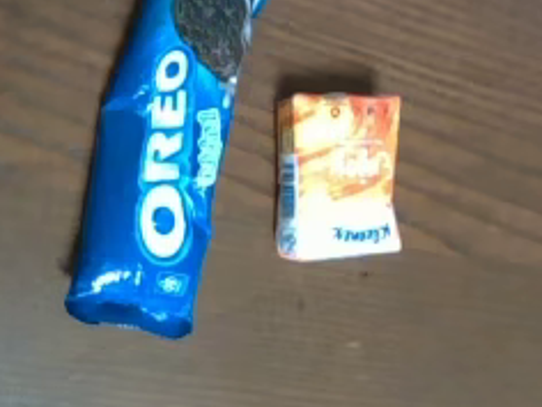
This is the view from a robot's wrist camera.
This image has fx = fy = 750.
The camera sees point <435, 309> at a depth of 0.414 m.
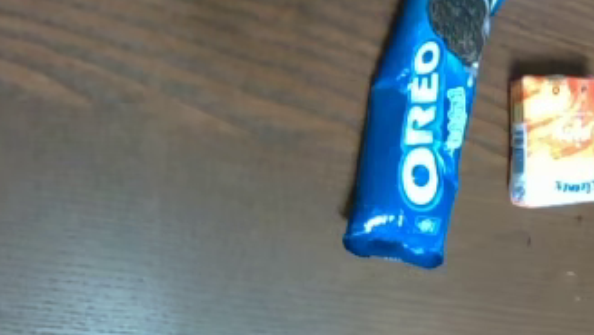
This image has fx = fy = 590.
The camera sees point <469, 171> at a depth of 0.341 m.
